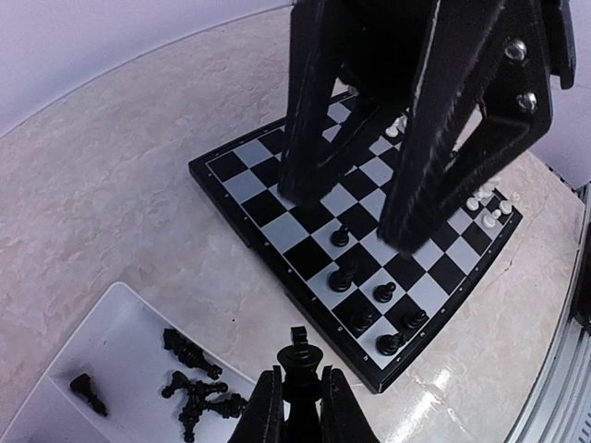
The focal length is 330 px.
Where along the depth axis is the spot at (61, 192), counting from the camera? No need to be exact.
Approximately 12 in.
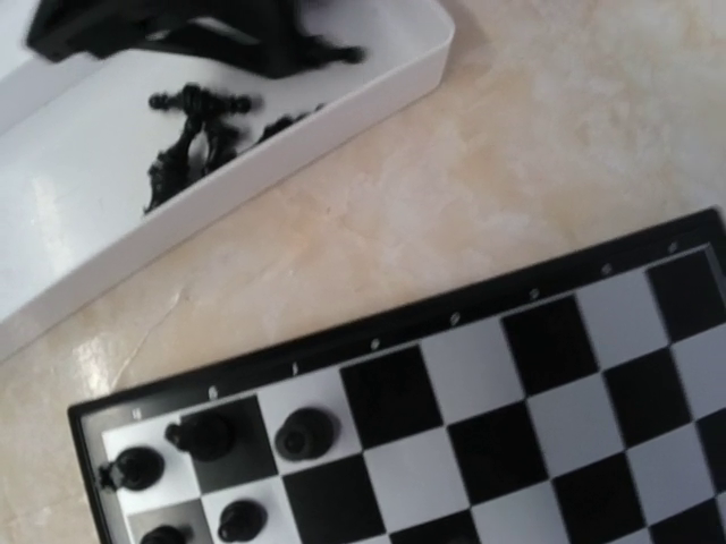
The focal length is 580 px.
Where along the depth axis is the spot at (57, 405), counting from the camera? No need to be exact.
Approximately 9 in.
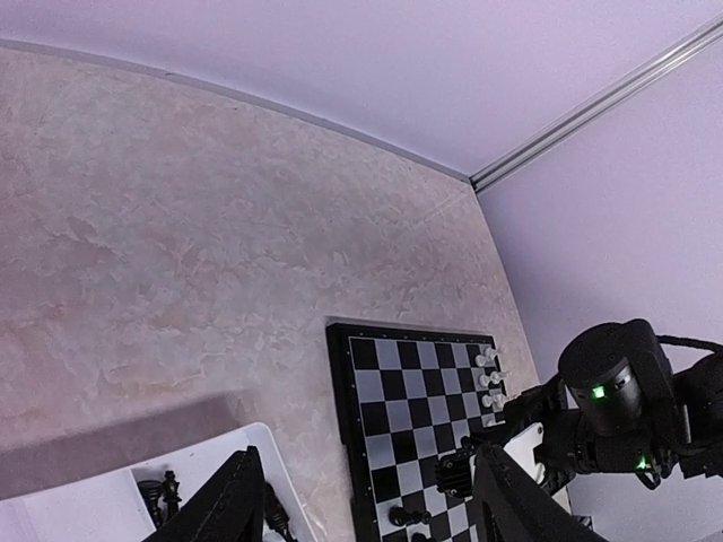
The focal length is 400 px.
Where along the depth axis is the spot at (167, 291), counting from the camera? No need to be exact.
Approximately 11 in.
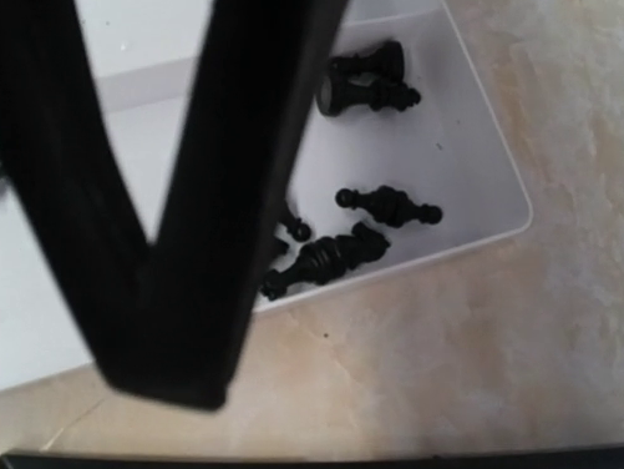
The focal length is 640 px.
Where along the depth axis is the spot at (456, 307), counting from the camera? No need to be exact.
Approximately 11 in.
